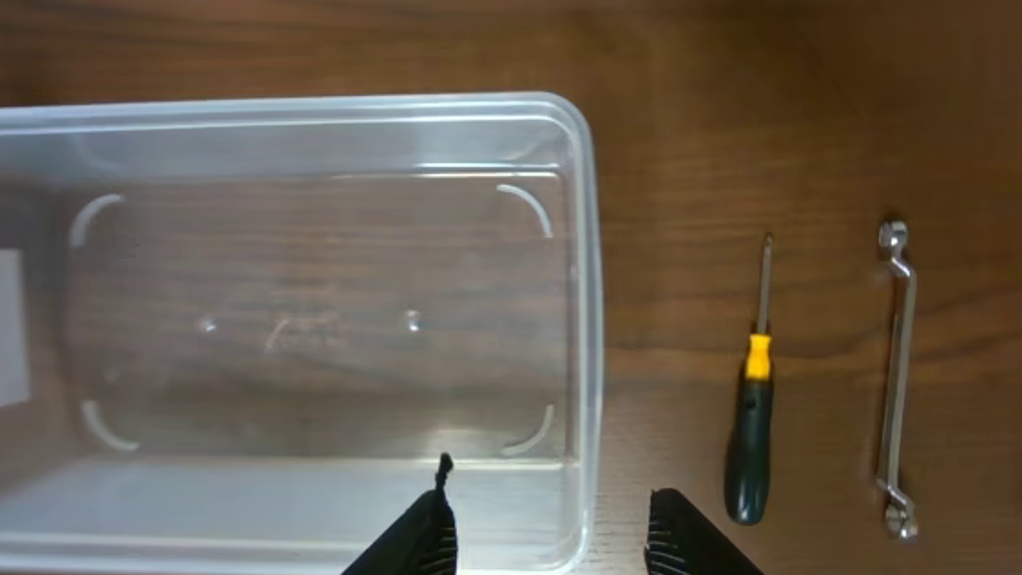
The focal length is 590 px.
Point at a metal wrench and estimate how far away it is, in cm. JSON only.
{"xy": [894, 233], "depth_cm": 30.0}
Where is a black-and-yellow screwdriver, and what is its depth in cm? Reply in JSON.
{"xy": [749, 447], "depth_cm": 29.9}
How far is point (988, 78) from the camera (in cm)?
29.3
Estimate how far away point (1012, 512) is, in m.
0.31
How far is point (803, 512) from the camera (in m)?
0.32
